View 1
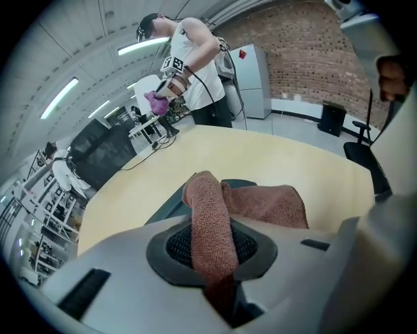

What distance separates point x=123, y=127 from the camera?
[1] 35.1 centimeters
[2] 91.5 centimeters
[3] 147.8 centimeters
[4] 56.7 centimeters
[4]
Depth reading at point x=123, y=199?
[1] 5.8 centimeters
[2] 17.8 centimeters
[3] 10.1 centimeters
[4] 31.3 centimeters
[4]
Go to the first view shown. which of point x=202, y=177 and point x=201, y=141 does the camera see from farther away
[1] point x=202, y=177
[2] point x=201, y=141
[2]
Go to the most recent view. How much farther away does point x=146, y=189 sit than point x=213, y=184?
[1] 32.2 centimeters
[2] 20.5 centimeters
[2]
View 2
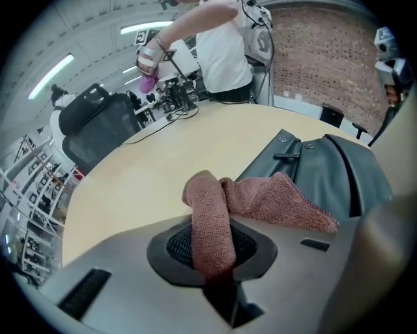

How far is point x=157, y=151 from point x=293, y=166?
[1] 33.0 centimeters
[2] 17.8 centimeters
[1]
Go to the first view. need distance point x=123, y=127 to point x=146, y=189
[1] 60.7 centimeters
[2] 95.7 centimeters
[1]
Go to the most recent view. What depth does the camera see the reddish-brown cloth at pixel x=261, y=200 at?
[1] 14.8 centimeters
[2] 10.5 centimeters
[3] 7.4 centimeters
[2]
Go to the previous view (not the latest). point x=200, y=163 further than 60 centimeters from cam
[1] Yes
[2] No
[2]
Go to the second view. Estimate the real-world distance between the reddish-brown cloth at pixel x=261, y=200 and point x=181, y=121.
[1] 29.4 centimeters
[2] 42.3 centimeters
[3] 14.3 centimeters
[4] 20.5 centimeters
[2]
